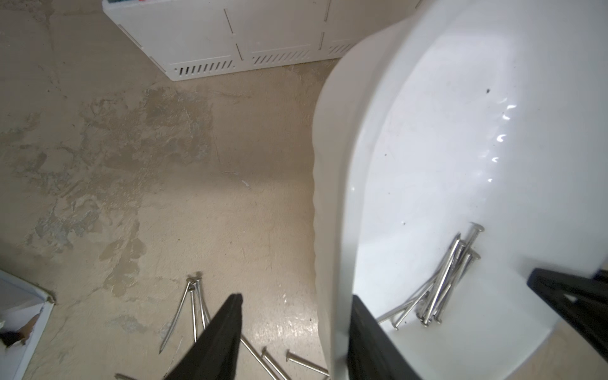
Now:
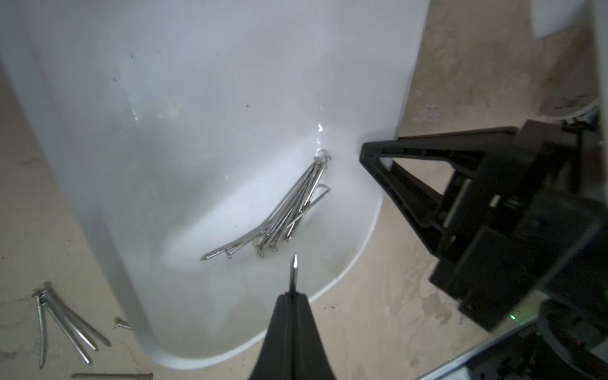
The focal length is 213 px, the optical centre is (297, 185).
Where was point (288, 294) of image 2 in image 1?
on the gripper
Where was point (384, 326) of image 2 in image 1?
out of view
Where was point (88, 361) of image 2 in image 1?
hidden
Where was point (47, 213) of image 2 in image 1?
[226, 215]
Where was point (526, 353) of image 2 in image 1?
out of view
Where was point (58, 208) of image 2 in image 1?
[235, 214]
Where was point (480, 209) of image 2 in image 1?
moved
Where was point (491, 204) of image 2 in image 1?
moved
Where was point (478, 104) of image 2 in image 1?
out of view
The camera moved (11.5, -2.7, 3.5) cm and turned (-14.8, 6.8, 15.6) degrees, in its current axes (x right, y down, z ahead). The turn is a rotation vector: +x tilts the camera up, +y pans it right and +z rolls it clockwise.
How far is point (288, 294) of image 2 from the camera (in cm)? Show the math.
Match in image 1: it moves with the camera, so can't triangulate
Depth by eye ≈ 9.1 cm
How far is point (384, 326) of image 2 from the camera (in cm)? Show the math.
Match in image 1: out of view, so can't triangulate
Depth by eye ≈ 25.4 cm
